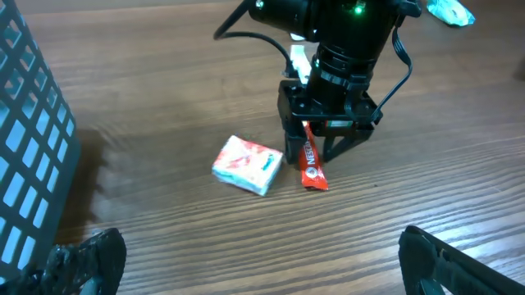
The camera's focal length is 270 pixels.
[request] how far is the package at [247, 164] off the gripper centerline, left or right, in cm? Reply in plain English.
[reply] The off-center distance of the package at [247, 164] from the gripper centerline is 1.9 cm to the left.
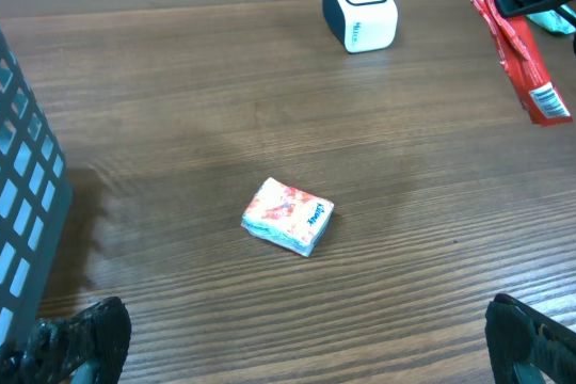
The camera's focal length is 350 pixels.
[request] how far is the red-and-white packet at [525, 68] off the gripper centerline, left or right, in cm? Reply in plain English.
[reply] The off-center distance of the red-and-white packet at [525, 68] from the gripper centerline is 15.2 cm to the right.
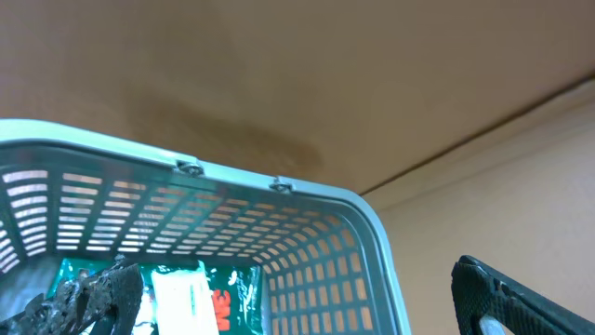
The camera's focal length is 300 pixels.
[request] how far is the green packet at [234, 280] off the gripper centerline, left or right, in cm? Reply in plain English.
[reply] The off-center distance of the green packet at [234, 280] from the gripper centerline is 10.3 cm to the left.
